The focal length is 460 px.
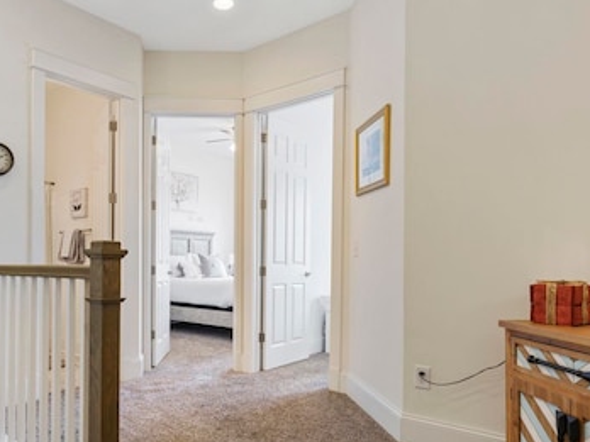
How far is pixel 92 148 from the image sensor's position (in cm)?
367

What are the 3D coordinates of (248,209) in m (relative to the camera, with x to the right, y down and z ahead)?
(-0.39, -0.08, 3.70)

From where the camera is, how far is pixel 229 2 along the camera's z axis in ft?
10.5

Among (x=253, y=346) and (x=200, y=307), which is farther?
(x=200, y=307)

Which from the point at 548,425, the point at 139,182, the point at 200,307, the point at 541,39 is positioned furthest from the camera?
the point at 200,307

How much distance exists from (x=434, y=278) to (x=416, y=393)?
585 mm

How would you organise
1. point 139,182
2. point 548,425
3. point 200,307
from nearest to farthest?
point 548,425, point 139,182, point 200,307

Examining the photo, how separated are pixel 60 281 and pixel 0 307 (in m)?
0.62

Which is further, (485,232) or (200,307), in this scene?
(200,307)

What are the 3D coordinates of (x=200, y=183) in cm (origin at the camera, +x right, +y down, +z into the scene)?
(-159, -60, 761)

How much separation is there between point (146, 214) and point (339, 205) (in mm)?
1515

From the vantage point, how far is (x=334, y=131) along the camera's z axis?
3.42 m

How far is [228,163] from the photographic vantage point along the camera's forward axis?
7.99 meters

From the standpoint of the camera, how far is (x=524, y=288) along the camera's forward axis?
2.19 m

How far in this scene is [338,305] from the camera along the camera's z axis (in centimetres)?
330

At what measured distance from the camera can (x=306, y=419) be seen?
2.65 meters

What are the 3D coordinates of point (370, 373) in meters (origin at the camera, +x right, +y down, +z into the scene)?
(0.44, 0.93, 2.81)

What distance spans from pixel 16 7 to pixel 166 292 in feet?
8.02

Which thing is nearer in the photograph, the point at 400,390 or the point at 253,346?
the point at 400,390

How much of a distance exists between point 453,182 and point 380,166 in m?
0.48

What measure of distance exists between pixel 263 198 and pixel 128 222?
1.09 m

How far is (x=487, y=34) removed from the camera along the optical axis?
237 cm

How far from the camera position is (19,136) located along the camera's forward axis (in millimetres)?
2719
